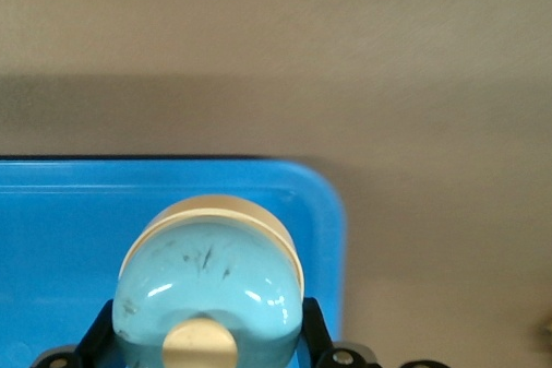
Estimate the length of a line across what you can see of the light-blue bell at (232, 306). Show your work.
Actual size ≈ 5.7 cm
Endpoints: (118, 283), (303, 321)
Size in the image = √((303 - 118)² + (321 - 283)²) = 189 px
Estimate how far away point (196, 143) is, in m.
0.24
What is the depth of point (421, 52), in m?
0.23
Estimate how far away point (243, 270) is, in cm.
11.8
